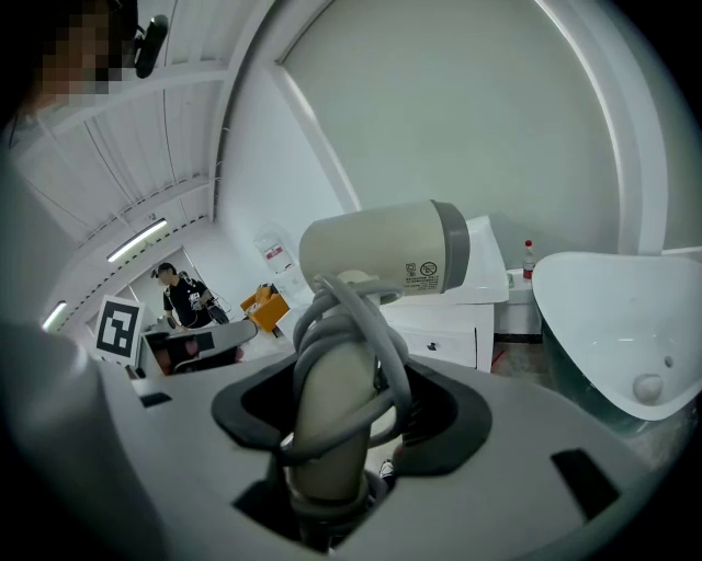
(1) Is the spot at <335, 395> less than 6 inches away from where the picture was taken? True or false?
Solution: true
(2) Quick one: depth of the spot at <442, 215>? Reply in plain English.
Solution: 4.0 inches or so.
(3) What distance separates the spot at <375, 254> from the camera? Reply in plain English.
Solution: 4.2 inches.
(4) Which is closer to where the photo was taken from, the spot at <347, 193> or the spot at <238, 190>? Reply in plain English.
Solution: Closer: the spot at <347, 193>
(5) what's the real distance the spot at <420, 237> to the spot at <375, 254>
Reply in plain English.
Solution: Best guess: 1.2 inches.
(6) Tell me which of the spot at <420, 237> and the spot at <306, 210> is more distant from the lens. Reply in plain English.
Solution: The spot at <306, 210>, I'd say.
